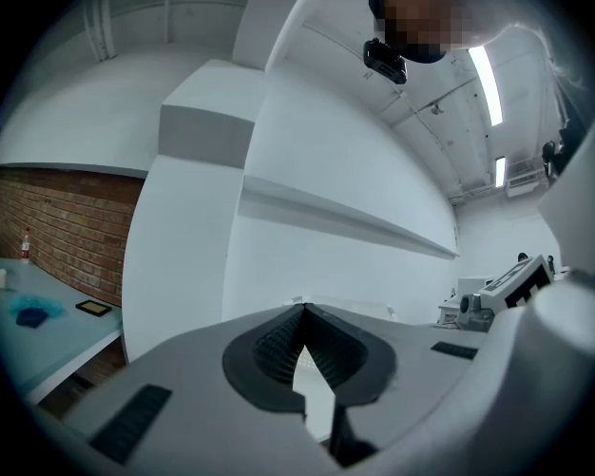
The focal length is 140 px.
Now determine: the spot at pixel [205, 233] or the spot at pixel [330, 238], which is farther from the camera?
the spot at pixel [330, 238]
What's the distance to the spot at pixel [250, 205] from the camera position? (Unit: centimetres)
74.5 cm
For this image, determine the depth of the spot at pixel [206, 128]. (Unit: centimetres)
41.9 cm
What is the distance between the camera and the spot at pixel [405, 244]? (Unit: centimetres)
138.1 cm
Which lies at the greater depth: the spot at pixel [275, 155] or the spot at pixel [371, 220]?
the spot at pixel [371, 220]
